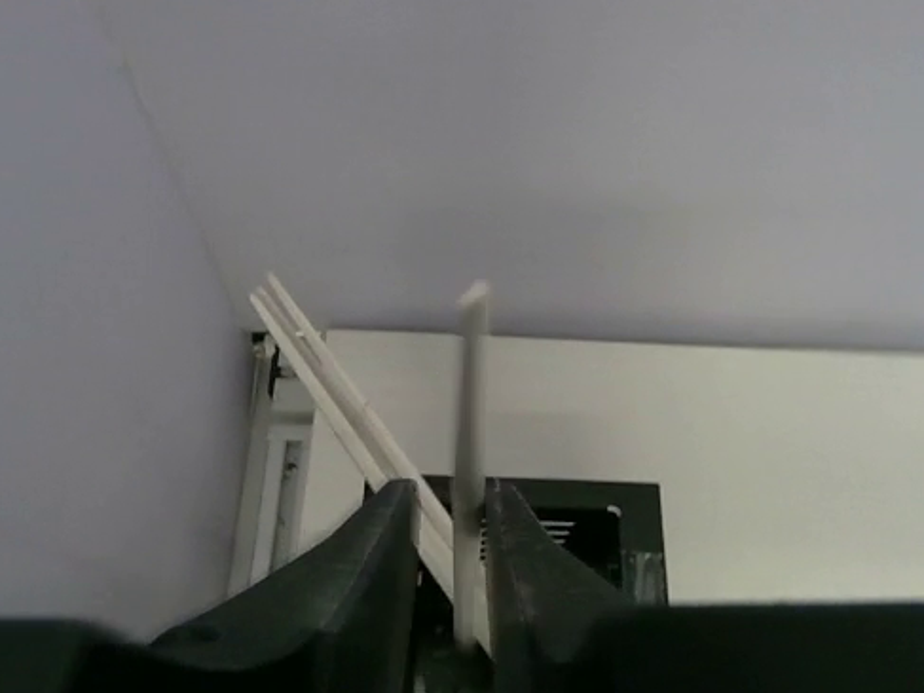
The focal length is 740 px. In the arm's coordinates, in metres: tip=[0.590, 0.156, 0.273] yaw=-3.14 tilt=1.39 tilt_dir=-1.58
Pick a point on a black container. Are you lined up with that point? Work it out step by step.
Black container: at (609, 534)
Spot straight below the gripper: (448, 639)
Error right in the image: about 0.058 m
Error up in the image: about 0.034 m
Image right, in the arm's axes = (cos(yaw), sin(yaw)) = (cos(-3.14), sin(-3.14)) = (-1.000, -0.002)
Image up, in the arm's axes = (-sin(yaw), cos(yaw)) = (0.002, -1.000)
Move = error right * image right + error up * image up = 0.058 * (-1.000, -0.002) + 0.034 * (0.002, -1.000) = (-0.058, -0.034) m
Target = tip + move = (0.590, 0.156) + (-0.058, -0.034) = (0.532, 0.122) m
Length of the move = sqrt((-0.058)^2 + (-0.034)^2) = 0.067 m
Lined up (within 0.02 m)? 0.067 >= 0.02, so no
